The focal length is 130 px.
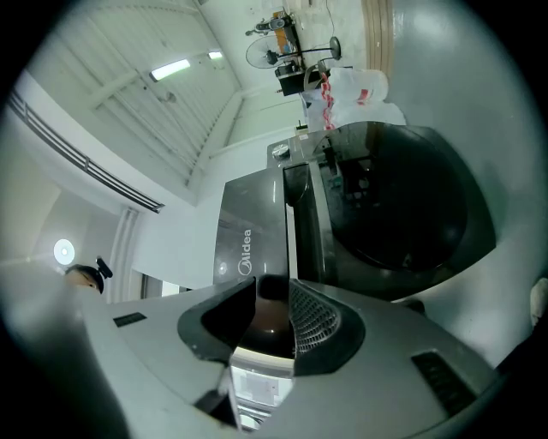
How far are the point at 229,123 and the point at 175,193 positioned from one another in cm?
277.8

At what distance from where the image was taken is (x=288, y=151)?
43.4 cm

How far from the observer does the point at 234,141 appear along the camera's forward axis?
271.4cm

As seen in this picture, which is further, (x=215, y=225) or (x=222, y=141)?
(x=222, y=141)

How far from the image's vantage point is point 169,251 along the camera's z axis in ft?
5.680

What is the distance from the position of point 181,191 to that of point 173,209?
758 mm

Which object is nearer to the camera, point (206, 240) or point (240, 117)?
point (206, 240)

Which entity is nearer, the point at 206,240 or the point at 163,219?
the point at 206,240

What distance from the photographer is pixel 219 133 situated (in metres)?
2.738

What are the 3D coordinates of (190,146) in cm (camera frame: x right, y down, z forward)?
(-164.1, -138.3, 210.2)

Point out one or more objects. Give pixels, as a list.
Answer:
- detergent drawer (251, 243)
- washing machine (402, 198)

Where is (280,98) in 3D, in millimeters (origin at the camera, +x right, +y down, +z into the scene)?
(185, -3502, 3040)

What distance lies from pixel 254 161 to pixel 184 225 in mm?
1493

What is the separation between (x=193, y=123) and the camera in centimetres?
212.4

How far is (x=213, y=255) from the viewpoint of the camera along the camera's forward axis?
144.6cm

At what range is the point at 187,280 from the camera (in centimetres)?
142.9

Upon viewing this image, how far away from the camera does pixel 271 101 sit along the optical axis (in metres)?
3.107

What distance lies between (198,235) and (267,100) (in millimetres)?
4215
